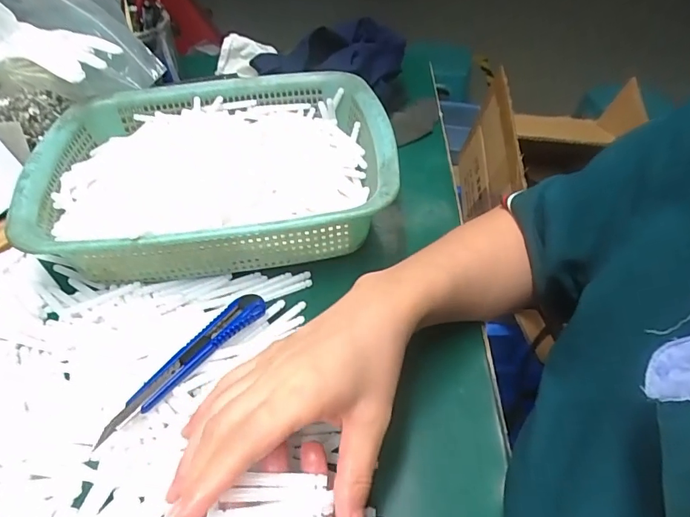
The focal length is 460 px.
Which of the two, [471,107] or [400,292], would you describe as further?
[471,107]

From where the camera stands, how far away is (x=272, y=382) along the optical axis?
0.236m

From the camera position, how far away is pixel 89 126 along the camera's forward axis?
443 millimetres

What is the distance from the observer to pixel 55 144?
407 mm

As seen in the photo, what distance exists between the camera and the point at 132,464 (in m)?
0.290

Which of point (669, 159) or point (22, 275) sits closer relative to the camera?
point (669, 159)

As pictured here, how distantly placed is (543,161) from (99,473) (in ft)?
2.564

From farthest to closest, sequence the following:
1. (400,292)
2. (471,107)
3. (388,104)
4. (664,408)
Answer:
(471,107) > (388,104) > (400,292) > (664,408)

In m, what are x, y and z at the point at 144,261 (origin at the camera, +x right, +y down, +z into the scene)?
(-0.155, 0.002, 0.355)

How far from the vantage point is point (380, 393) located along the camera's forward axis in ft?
0.797

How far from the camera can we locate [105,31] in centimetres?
47.6

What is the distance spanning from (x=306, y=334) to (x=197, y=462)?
8.4 centimetres

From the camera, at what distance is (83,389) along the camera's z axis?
1.049 ft

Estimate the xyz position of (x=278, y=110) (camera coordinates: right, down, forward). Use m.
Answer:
(-0.069, -0.152, 0.474)

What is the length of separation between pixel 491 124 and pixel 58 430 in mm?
627

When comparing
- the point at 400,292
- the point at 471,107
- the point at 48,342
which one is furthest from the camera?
the point at 471,107

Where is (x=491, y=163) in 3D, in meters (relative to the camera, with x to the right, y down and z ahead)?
(0.210, -0.136, 0.660)

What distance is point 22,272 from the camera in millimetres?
388

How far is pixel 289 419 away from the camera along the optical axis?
0.718 feet

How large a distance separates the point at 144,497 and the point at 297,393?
0.457ft

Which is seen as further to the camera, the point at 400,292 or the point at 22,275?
the point at 22,275

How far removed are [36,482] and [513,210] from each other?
1.218ft

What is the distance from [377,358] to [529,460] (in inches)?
3.77
